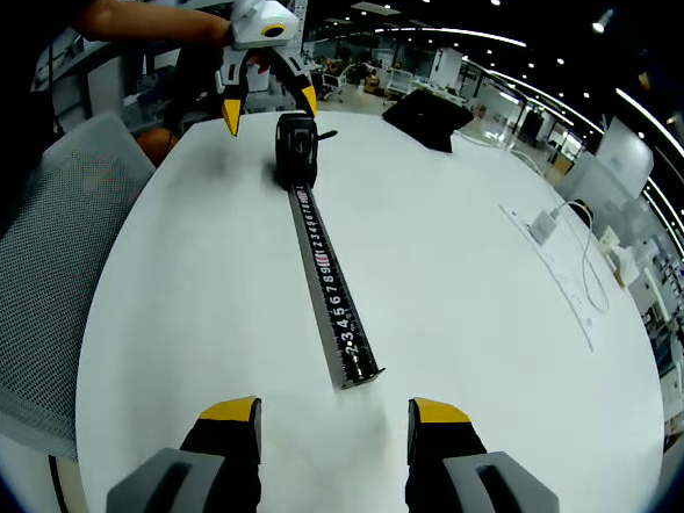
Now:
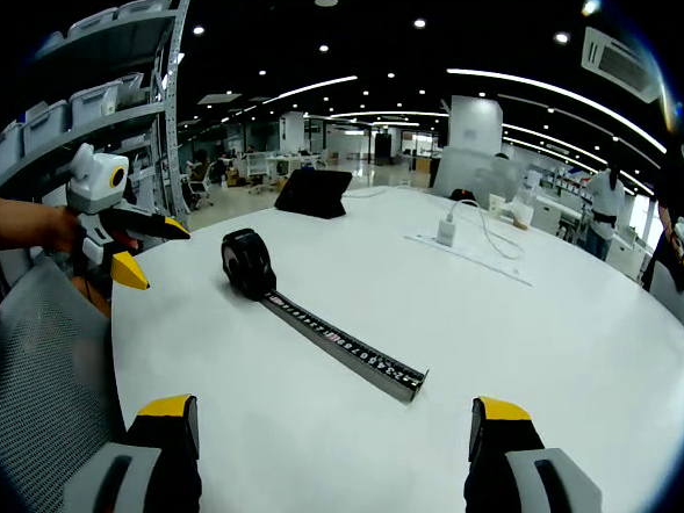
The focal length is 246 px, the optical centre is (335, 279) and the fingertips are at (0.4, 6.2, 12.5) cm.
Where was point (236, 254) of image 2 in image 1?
[281, 134]
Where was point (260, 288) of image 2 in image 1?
[293, 177]
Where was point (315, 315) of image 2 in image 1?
[326, 228]
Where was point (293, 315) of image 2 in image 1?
[305, 217]
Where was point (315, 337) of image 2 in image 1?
[307, 251]
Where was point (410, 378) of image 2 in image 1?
[361, 362]
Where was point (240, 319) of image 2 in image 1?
[257, 202]
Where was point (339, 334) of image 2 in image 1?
[331, 261]
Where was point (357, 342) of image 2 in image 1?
[340, 280]
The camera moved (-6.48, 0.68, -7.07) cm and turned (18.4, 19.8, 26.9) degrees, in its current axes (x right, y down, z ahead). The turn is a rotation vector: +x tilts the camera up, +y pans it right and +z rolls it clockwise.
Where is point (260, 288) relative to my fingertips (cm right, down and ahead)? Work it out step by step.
In image 1: (293, 177)
Lens distortion: small
Corrected for the turn = (293, 177) rotated by (-18.4, -19.8, -26.9) degrees = (176, 304)
Disparity in x = 176 - 260 = -84 px
Pixels from centre = 176 - 335 = -159 px
Depth = (focal length · move right - pixels from centre · move ahead) / disparity = (246 · (-6.48) - (-159) · (-7.07)) / (-84) = (-1594.08 - 1124.13) / (-84) = -2718.21 / (-84) = 32.4 cm
Right of the camera ≈ -10.1 cm
Down from the camera ≈ 1.2 cm
Offset = (right, down, depth) - fingertips = (-10.1, 1.2, 32.4) - (0.4, 6.2, 12.5) = (-10.5, -5.0, 19.9) cm
Between the fingers? no
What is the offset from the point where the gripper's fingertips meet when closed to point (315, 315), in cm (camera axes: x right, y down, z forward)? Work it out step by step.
In image 1: (326, 228)
Lens distortion: small
Corrected for the turn = (326, 228) rotated by (-18.4, -19.8, -26.9) degrees = (234, 336)
Disparity in x = 234 - 315 = -81 px
Pixels from centre = 234 - 335 = -101 px
Depth = (focal length · move right - pixels from centre · move ahead) / disparity = (246 · (-6.48) - (-101) · (-7.07)) / (-81) = (-1594.08 - 714.07) / (-81) = -2308.15 / (-81) = 28.5 cm
Right of the camera = (x - centre x) · depth / focal length = (315 - 335) · 28.5 / 246 = -2.3 cm
Down from the camera = (y - centre y) · depth / focal length = (315 - 279) · 28.5 / 246 = 4.2 cm
Offset = (right, down, depth) - fingertips = (-2.3, 4.2, 28.5) - (0.4, 6.2, 12.5) = (-2.7, -2.0, 16.0) cm
Between the fingers? no
